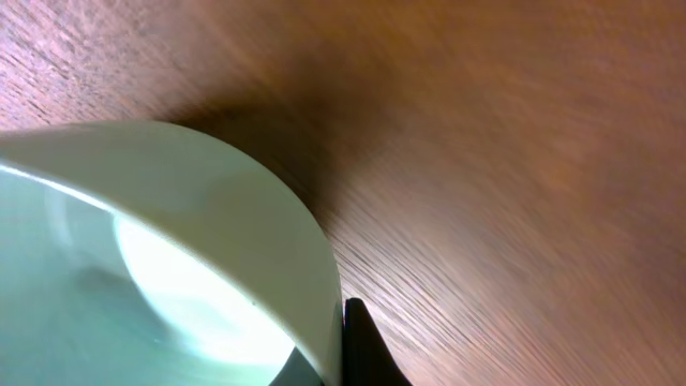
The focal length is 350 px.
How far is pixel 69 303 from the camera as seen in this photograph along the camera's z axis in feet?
0.39

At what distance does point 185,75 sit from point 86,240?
6.9 cm

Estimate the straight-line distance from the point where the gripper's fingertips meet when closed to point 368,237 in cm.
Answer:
3.9

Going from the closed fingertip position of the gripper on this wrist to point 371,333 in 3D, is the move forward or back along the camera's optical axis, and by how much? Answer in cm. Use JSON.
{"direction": "back", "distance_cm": 2.3}

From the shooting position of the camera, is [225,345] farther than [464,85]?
Yes

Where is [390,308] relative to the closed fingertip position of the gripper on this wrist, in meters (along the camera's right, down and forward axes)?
(0.020, 0.013, 0.048)

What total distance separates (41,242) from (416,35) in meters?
0.13

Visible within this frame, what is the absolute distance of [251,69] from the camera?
104mm

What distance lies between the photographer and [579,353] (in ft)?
0.49

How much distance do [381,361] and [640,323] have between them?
141 mm

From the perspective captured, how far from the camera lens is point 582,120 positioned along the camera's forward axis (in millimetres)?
105

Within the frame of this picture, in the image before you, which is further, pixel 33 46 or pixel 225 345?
pixel 225 345

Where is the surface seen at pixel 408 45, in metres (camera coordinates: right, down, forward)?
(0.019, -0.042, 0.099)

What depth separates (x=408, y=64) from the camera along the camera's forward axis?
0.10 m

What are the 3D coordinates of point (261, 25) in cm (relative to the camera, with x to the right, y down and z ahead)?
(-2.4, -4.8, 9.9)

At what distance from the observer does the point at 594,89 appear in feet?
0.33

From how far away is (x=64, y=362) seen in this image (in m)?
0.12

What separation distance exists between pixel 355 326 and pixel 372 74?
0.07 m

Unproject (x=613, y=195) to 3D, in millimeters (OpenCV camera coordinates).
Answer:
(91, 1, 116)

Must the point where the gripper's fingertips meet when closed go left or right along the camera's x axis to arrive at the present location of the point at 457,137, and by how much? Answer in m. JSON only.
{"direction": "right", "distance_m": 0.037}

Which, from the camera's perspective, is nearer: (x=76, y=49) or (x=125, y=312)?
(x=76, y=49)

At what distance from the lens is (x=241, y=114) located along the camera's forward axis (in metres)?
0.11

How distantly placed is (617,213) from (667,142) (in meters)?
0.03

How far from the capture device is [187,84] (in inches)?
4.23

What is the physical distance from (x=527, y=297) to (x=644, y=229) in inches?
1.82
